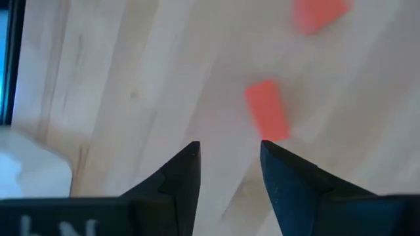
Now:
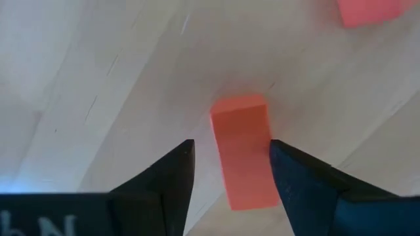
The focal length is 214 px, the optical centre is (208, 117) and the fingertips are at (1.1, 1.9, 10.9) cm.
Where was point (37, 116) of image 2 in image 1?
[152, 110]
